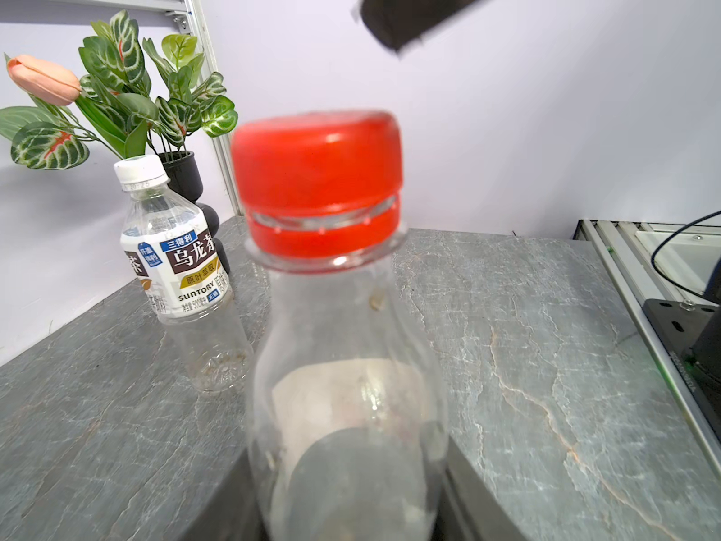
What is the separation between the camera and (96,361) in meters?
0.349

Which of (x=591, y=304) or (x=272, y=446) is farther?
(x=591, y=304)

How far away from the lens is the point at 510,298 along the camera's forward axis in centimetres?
39.2

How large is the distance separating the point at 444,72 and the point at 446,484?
0.561 metres

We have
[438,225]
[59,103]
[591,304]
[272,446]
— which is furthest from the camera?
[438,225]

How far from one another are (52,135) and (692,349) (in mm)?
685

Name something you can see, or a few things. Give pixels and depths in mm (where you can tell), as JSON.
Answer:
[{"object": "red cap", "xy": [316, 165]}, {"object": "shorter bottle", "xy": [184, 280], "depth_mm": 231}, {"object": "taller bottle", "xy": [348, 373]}]

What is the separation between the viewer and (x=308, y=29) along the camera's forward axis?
1.720 feet

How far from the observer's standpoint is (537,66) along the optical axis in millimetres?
462

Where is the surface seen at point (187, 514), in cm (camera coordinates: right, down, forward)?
(-12.9, 16.8, 22.0)

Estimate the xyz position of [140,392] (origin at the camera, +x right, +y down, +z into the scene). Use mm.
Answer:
(-233, 121, 310)

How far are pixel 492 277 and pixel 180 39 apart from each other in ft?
1.514

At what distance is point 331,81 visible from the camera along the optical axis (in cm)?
55.4

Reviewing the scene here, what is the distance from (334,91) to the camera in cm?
56.0

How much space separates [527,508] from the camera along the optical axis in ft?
0.703

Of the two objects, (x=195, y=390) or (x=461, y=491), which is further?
(x=195, y=390)

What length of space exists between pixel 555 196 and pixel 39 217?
2.647 ft

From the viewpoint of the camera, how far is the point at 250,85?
0.601 meters
